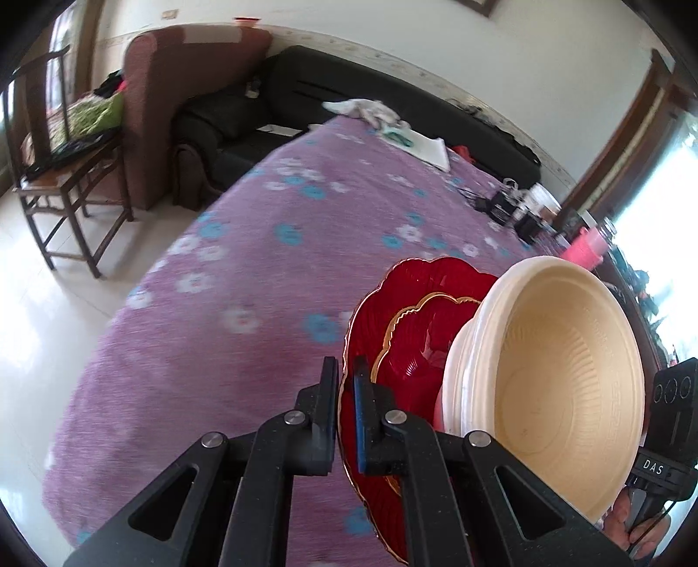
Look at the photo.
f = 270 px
which is deeper the purple flowered tablecloth at pixel (x=227, y=279) or point (x=253, y=238)
Answer:
Point (x=253, y=238).
distance from the purple flowered tablecloth at pixel (x=227, y=279) to point (x=378, y=268)?
Answer:
Roughly 13.3cm.
In terms of distance from the camera, does the cream bowls at pixel (x=567, y=384) exceed point (x=442, y=206)?
Answer:
No.
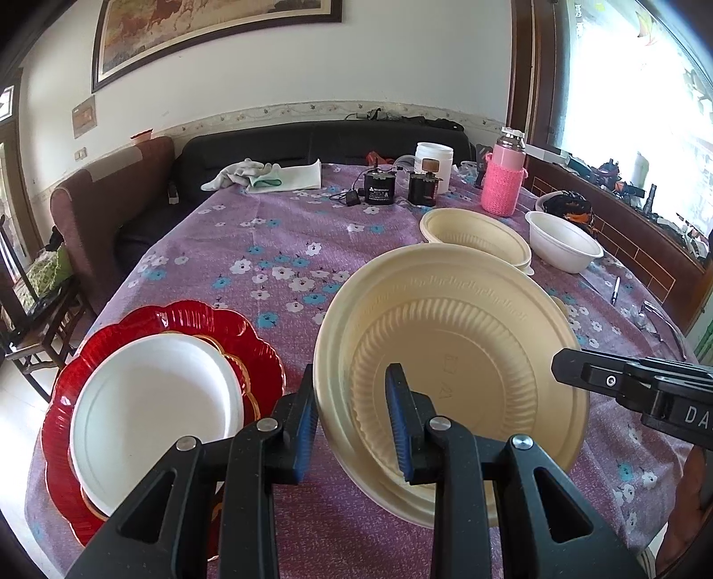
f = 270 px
which is deeper the cream bowl at pixel (x=450, y=356) or the folded white cloth at pixel (x=303, y=177)
Answer:
The folded white cloth.
distance from the dark sofa at pixel (x=311, y=142) to the folded white cloth at pixel (x=303, y=177)?
Answer:
Roughly 92.9cm.
In terms of distance from the camera, does the red scalloped plate at pixel (x=177, y=325) exceed the table at pixel (x=285, y=231)?
Answer:
No.
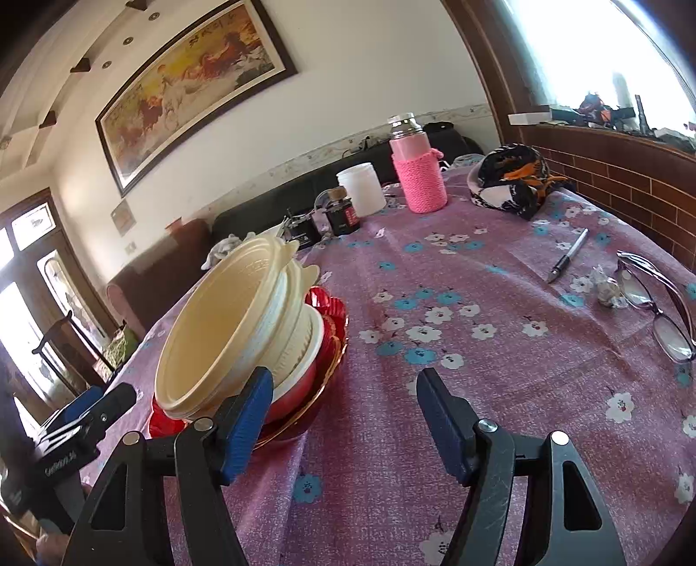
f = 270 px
which is deeper the pink knit-covered bottle at pixel (x=418, y=174) or the pen at pixel (x=568, y=257)
Answer:
The pink knit-covered bottle.
distance from point (x=352, y=193) to the red-sided bowl at pixel (x=296, y=385)?
Answer:
Roughly 48.0cm.
In terms of distance from the camera, does the white jar at pixel (x=361, y=190) exceed the cream bowls at pixel (x=218, y=331)?
Answer:
Yes.
